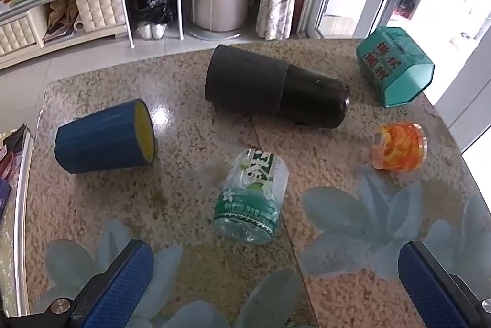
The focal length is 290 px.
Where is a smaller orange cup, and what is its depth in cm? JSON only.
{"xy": [399, 147], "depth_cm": 33.4}
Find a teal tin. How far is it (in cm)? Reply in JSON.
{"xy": [394, 66], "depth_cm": 37.8}
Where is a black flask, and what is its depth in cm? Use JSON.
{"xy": [275, 87], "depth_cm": 33.5}
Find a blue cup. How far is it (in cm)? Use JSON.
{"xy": [105, 138], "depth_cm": 26.8}
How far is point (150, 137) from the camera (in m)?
0.325
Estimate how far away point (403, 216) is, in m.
0.348
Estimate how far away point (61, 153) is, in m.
0.264
